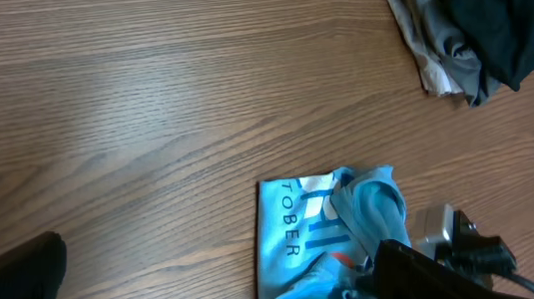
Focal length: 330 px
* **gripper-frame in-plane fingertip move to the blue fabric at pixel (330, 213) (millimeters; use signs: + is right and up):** [123, -166]
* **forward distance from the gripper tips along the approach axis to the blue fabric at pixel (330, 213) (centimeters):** 21.8
